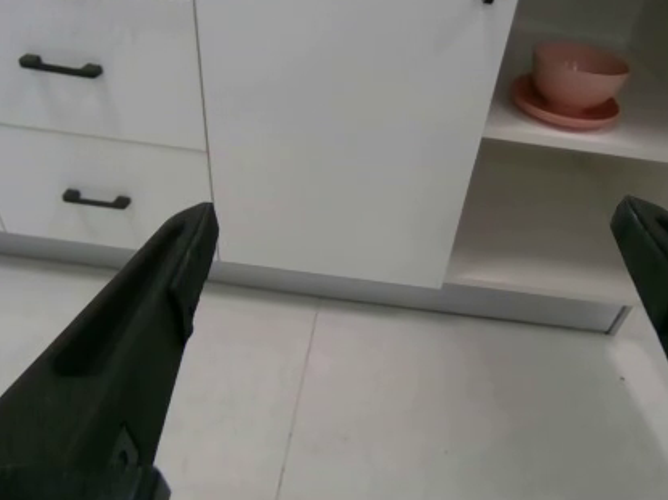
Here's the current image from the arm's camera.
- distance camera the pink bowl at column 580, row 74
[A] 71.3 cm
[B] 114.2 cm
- A
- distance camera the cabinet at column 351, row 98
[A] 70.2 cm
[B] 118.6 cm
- A
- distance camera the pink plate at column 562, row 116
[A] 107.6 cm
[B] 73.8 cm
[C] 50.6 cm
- B
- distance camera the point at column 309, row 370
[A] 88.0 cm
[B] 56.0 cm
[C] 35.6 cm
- A
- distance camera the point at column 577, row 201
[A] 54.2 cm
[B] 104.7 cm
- B
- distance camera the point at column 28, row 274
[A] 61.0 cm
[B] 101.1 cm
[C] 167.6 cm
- B
